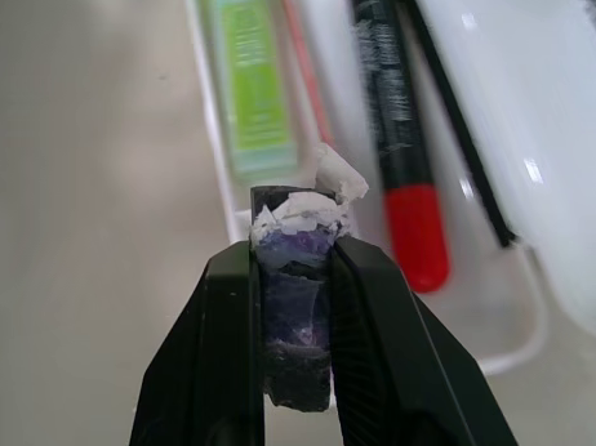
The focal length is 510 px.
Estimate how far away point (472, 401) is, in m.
0.06
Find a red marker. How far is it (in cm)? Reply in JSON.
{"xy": [412, 199], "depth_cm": 17.0}
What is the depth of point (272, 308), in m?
0.09
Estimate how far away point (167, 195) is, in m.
0.20
